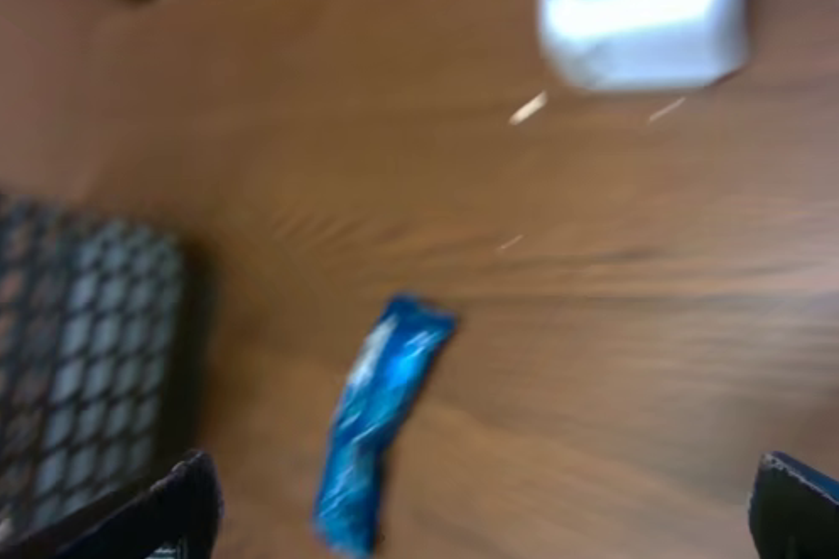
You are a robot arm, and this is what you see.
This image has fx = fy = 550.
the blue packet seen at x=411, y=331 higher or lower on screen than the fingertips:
higher
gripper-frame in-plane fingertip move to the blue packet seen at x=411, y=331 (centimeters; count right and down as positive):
(-4.9, 11.2)
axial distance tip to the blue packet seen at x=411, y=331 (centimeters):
24.5
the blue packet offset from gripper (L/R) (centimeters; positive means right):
-4.9
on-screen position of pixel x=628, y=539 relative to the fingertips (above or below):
below
